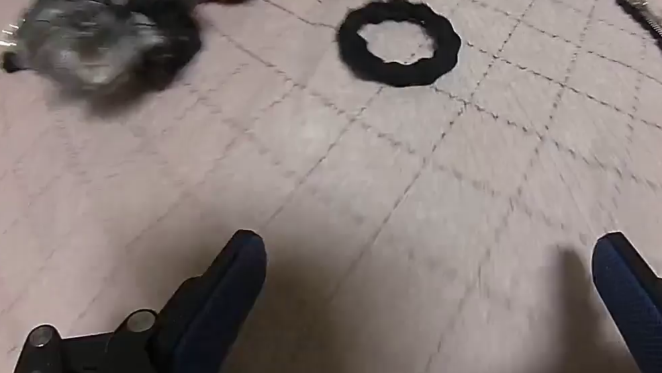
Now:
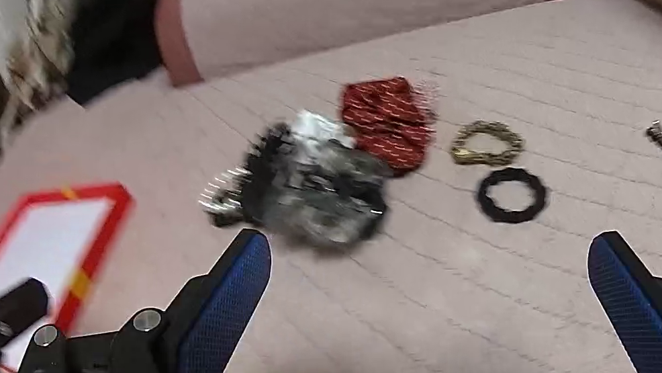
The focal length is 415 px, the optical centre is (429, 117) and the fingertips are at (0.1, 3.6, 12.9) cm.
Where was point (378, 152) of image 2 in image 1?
out of view
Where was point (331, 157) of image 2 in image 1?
out of view
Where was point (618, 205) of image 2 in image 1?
[577, 87]
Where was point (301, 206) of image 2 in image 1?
[62, 24]
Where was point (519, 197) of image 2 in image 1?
[411, 45]
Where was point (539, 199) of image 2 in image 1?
[444, 52]
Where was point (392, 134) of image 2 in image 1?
out of view
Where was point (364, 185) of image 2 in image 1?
out of view
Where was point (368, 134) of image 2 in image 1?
out of view
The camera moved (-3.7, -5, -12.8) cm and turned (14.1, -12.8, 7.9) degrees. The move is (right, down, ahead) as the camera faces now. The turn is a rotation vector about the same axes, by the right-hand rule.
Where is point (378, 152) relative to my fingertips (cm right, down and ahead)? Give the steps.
Match in image 1: out of view, so can't triangulate
Depth ≈ 35.4 cm
Right of the camera = (x - centre x) × depth / focal length = (378 - 429) × 35.4 / 415 = -4.4 cm
Down from the camera = (y - centre y) × depth / focal length = (152 - 117) × 35.4 / 415 = 3.0 cm
Offset = (right, down, depth) - fingertips = (-4.4, 3.0, 35.4) - (0.1, 3.6, 12.9) = (-4.5, -0.6, 22.5) cm
Is that point where the fingertips would close? no
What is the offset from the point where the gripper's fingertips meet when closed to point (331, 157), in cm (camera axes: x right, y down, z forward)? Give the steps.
Match in image 1: out of view, so can't triangulate
Depth ≈ 33.3 cm
Right of the camera ≈ -8.1 cm
Down from the camera ≈ 3.3 cm
Offset = (right, down, depth) - fingertips = (-8.1, 3.3, 33.3) - (0.1, 3.6, 12.9) = (-8.2, -0.3, 20.4) cm
Is that point where the fingertips would close? no
